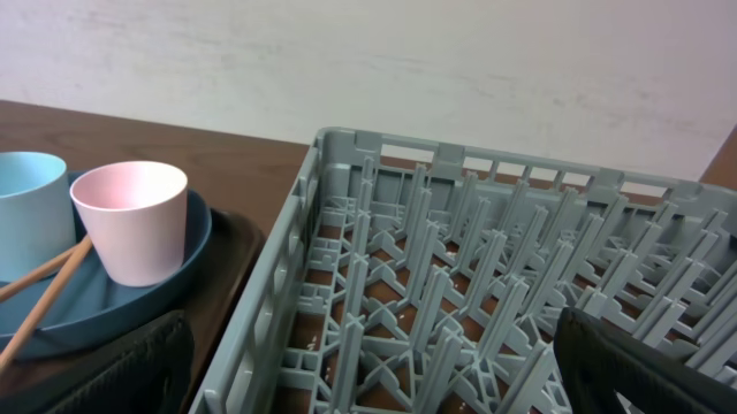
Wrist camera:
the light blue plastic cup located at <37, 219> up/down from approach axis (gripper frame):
46 mm down
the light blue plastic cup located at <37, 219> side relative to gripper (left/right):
left
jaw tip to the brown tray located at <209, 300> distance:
245 mm
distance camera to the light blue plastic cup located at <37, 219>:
261 mm
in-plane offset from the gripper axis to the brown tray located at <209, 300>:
127 mm left, then 124 mm down
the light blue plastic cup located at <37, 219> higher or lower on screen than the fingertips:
higher
